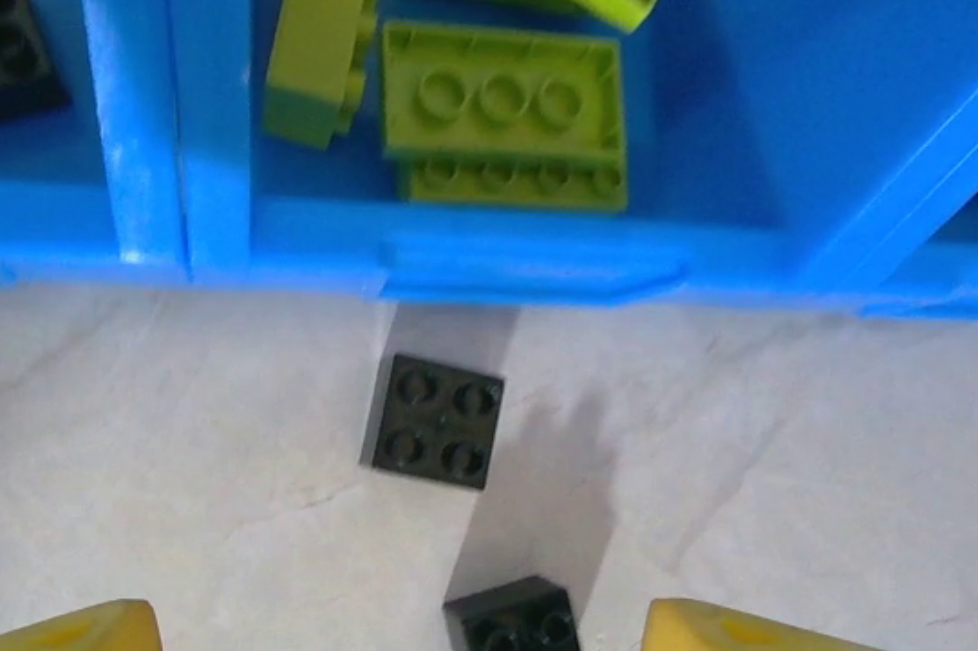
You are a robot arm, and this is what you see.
> To set a cup down right next to the blue tray at (279, 243), which side of the image should it go on, right or left?
left
> To get rid of the part of the blue tray at (279, 243) with a single half-width crop, which side should I cut away, right or left?
left
